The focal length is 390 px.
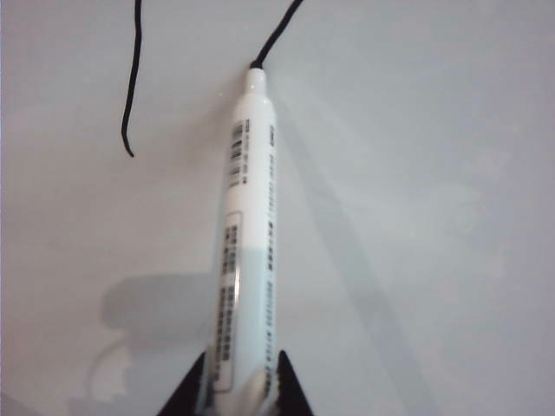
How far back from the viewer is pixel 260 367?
0.09m

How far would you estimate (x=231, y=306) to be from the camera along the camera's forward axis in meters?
0.10
